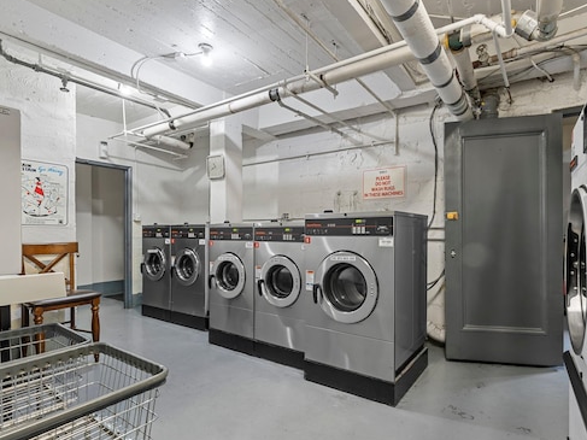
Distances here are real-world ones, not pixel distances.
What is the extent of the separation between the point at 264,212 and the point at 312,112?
174 cm

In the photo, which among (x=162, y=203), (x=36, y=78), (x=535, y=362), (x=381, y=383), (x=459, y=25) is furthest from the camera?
(x=162, y=203)

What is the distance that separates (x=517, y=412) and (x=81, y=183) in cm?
669

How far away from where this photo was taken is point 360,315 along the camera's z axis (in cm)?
238

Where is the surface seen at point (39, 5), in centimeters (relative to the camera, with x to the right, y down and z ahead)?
(-194, -165, 270)

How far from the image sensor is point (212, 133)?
14.6 ft

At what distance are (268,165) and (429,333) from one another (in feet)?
10.6

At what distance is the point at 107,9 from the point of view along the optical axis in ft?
8.81

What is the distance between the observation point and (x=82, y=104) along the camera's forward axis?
471 cm

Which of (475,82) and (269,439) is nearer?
(269,439)

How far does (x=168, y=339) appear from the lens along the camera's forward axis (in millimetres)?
3780

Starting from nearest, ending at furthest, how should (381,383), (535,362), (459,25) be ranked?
(459,25) < (381,383) < (535,362)

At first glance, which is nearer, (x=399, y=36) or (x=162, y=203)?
(x=399, y=36)

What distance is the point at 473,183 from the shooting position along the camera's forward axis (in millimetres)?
2956

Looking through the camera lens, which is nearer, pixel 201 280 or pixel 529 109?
pixel 529 109

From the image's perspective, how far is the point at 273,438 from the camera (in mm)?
1951

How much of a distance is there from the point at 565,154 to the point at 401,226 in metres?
4.13

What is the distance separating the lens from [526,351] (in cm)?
274

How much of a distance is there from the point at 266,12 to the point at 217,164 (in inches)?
82.8

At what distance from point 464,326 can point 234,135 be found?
11.5 feet

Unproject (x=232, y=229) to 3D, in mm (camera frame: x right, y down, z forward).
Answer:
(-634, 101, 3553)

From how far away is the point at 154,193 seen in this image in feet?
19.4

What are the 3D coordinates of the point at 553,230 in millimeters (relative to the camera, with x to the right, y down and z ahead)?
(2233, 92, 2663)
